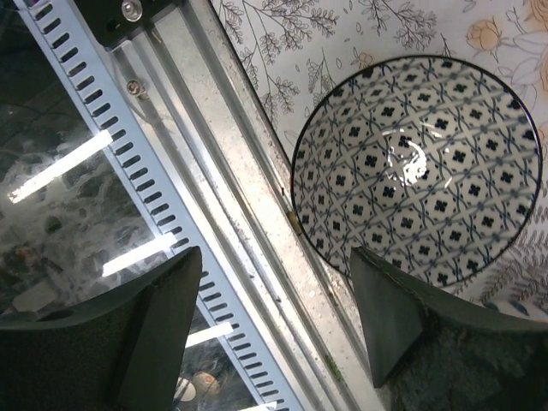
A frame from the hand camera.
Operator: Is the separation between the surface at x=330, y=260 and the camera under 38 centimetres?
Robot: Yes.
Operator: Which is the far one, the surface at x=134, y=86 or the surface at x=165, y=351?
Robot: the surface at x=134, y=86
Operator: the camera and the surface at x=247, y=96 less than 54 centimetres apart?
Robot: Yes.
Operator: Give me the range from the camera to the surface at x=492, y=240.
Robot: About 16.3 centimetres from the camera.
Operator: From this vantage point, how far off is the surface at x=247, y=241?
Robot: Estimated at 27.0 centimetres.
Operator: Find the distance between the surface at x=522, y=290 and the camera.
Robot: Roughly 24.5 centimetres from the viewpoint.
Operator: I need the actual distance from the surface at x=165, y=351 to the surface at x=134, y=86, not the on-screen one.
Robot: About 20.9 centimetres.
